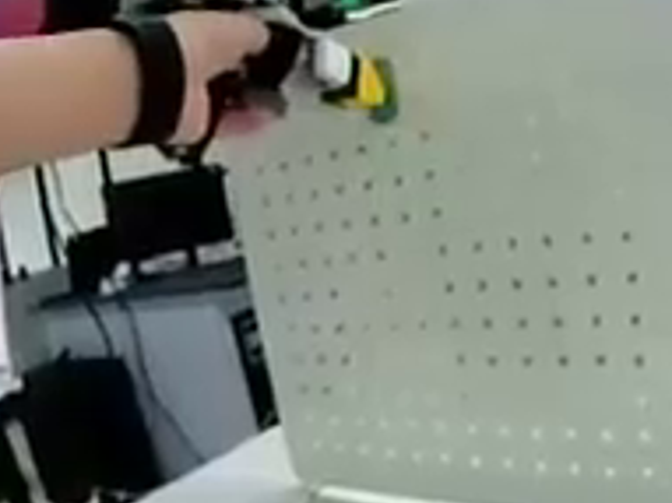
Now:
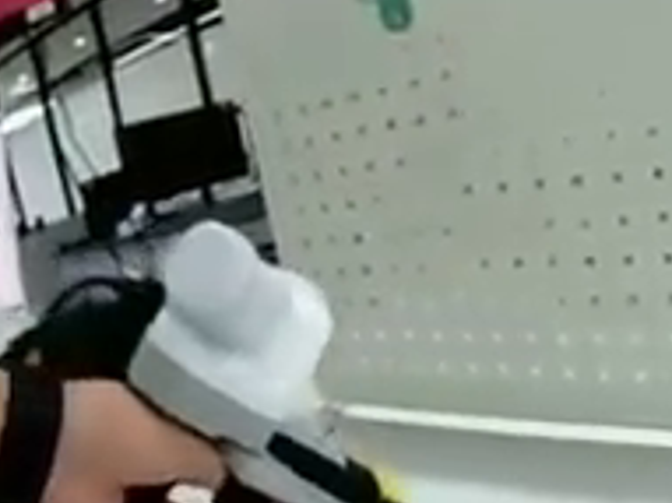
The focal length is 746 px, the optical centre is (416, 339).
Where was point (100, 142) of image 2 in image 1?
[87, 198]
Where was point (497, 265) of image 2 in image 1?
[473, 359]
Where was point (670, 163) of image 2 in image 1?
[644, 268]
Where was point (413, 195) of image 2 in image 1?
[394, 286]
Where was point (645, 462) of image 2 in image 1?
out of view
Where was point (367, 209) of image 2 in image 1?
[349, 297]
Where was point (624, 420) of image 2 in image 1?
out of view
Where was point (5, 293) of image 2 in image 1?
out of view
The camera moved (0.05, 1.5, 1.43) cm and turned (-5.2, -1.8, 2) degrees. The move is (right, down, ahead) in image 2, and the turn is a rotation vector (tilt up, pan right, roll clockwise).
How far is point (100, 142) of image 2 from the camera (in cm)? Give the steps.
Match in image 1: (87, 198)
Lens distortion: too large to triangulate
Depth ≈ 513.7 cm
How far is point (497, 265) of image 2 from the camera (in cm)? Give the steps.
Match in image 1: (473, 359)
Lens distortion: small
Corrected for the turn = (473, 359) rotated by (5.2, 1.8, -2) degrees = (496, 289)
Shift in y = 289 - 265 = 24 px
Pixels from centre = 289 - 339 = -50 px
Depth = (focal length * move down - pixels from centre * move ahead) / shift = (746 * 1.5 - (-50) * 1.43) / 24 = (1119 - (-71.5)) / 24 = 1190.5 / 24 = 49.6 cm
